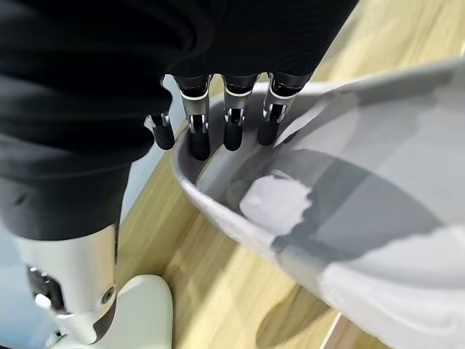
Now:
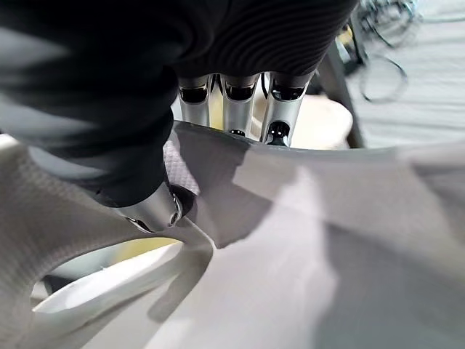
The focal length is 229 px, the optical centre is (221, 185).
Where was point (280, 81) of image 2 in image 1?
on the gripper
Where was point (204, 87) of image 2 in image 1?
on the gripper
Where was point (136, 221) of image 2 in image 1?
on the gripper
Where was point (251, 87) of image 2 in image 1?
on the gripper
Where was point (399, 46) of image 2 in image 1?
out of view
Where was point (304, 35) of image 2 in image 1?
on the gripper
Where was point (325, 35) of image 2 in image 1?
on the gripper
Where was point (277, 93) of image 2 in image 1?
on the gripper
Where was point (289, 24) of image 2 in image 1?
on the gripper
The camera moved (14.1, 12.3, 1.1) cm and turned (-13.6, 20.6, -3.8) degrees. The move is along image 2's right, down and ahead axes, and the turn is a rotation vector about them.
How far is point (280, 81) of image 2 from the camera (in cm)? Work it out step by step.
Match in image 1: it moves with the camera, so can't triangulate
Depth ≈ 10.0 cm
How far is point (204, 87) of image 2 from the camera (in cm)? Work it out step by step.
Match in image 1: it moves with the camera, so can't triangulate
Depth ≈ 11.9 cm
